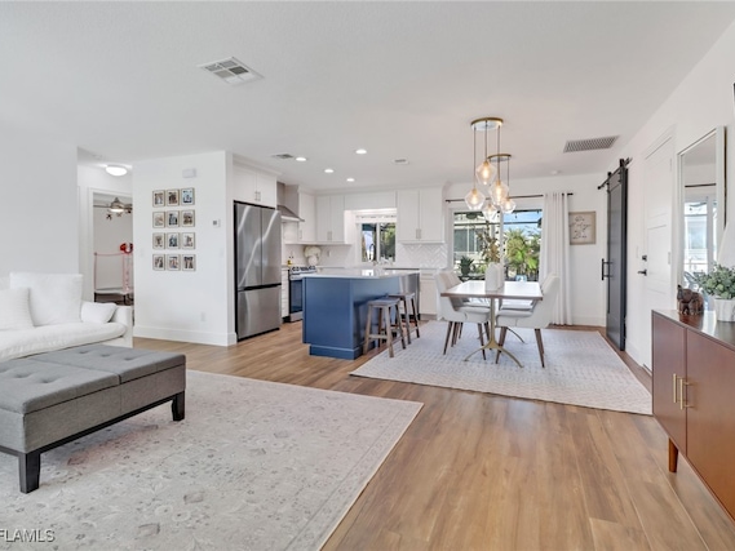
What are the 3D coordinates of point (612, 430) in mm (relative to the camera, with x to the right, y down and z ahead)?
(1583, 998, 2419)

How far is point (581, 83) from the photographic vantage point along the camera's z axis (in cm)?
285

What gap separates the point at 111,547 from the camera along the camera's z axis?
1467mm

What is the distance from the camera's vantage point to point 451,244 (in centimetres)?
712

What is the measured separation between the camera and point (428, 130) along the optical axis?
3977 mm

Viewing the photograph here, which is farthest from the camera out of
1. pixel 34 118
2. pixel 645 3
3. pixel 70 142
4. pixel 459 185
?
pixel 459 185

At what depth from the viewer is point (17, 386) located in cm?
196

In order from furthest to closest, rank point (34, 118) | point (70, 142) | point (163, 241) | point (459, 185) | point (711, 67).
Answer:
1. point (459, 185)
2. point (163, 241)
3. point (70, 142)
4. point (34, 118)
5. point (711, 67)

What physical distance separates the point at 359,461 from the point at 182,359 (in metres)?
1.38

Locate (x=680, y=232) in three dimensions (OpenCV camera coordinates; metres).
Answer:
(2.38, -0.33, 2.84)

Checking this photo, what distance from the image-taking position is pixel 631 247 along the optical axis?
13.7 ft

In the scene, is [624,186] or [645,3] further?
[624,186]

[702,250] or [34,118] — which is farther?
[34,118]

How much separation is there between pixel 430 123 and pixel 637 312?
2932 mm

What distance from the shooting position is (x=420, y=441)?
2.32m

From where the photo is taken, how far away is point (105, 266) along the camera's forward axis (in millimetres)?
8787

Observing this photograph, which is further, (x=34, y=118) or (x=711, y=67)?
(x=34, y=118)

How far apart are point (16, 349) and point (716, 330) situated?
429cm

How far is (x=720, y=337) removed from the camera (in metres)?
1.38

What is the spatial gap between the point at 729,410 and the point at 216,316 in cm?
497

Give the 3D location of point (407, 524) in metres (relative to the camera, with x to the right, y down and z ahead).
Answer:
(0.17, 1.04, 1.59)

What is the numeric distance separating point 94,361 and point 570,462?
285 cm

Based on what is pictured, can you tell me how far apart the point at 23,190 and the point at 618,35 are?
18.8 ft
